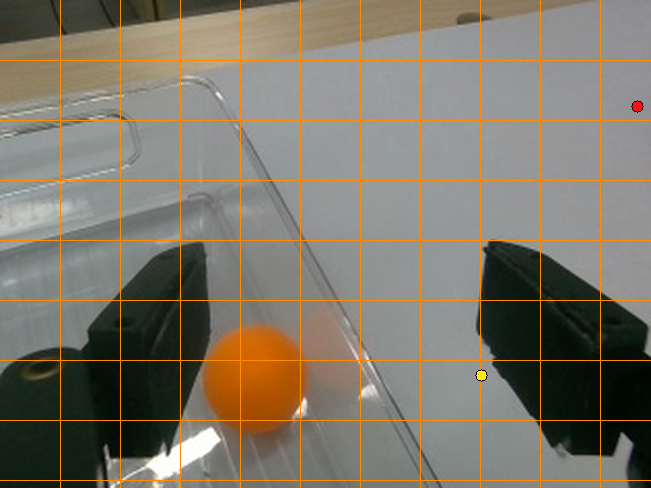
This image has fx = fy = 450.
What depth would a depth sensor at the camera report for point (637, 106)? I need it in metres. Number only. 0.369
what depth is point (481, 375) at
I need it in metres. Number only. 0.218
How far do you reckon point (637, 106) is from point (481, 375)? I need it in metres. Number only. 0.289
